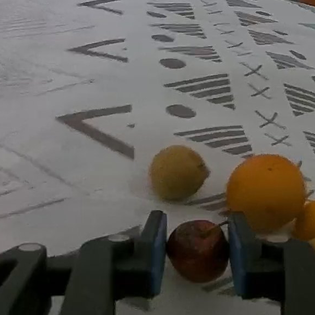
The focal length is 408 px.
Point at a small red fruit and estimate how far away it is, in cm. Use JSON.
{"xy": [199, 249], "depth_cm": 13.1}
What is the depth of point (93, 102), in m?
0.23
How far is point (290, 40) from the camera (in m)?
0.39
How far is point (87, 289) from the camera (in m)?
0.07
